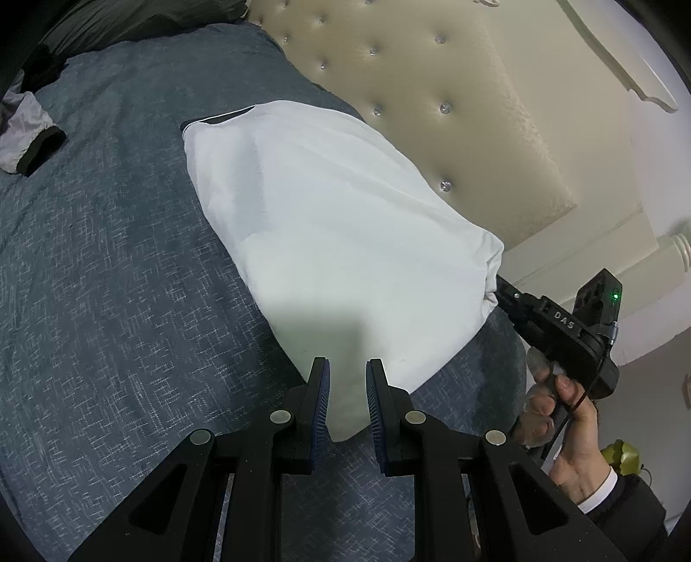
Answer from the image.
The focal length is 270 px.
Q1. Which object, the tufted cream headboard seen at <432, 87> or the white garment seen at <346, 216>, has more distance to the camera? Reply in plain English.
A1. The tufted cream headboard.

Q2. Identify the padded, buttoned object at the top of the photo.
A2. It is a cream tufted headboard with shiny buttons.

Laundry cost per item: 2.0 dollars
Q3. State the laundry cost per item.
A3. The laundry cost per item is 2.0 dollars.

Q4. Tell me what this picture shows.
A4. A white piece of fabric lies on a dark blue-grey bed beside a cream headboard, with black gripper jaws in front and a hand at the right holding a black device that grips the fabric's edge.

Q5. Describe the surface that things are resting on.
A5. They are resting on a bed covered with a dark blue-grey patterned sheet.

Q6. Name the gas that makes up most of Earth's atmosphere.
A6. Nitrogen

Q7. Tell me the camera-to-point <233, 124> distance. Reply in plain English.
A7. Roughly 0.251 meters.

